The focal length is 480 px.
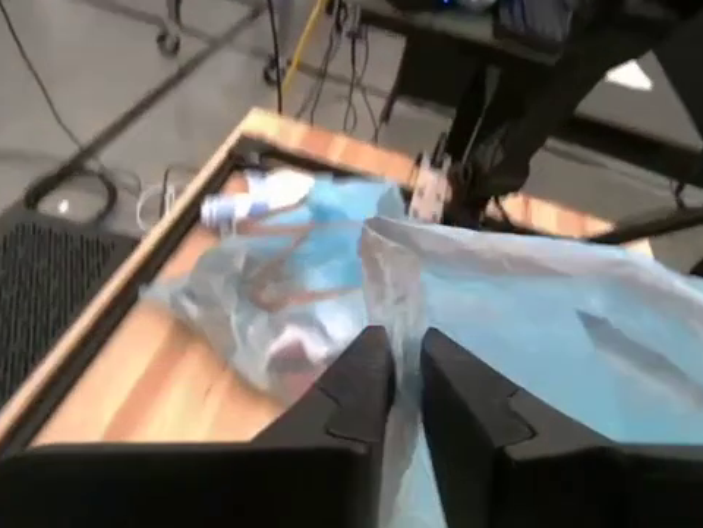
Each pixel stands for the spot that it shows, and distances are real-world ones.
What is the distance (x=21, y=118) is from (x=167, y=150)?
63.7 cm

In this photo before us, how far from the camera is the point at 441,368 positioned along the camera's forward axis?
8.2 cm

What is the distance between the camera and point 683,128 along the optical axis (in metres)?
0.982

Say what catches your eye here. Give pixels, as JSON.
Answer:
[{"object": "empty bag", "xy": [396, 299]}]

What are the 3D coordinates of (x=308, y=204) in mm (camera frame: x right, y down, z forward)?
(-49, -68, 551)

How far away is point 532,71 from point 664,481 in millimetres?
987

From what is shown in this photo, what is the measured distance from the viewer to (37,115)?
2107 mm

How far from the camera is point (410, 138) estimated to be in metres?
2.423

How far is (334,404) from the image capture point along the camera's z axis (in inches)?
2.68

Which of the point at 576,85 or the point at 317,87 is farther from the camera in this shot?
the point at 317,87

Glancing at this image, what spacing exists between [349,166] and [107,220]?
4.279 feet

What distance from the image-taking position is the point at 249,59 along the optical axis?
2772 millimetres

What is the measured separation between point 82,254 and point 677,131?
47.93 inches

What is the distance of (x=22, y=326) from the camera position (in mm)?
787

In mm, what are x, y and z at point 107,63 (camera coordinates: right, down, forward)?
(-1258, -1032, 2478)

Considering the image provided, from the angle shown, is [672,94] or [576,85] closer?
[576,85]

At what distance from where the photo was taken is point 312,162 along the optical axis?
79.3 cm

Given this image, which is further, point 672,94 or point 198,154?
point 198,154
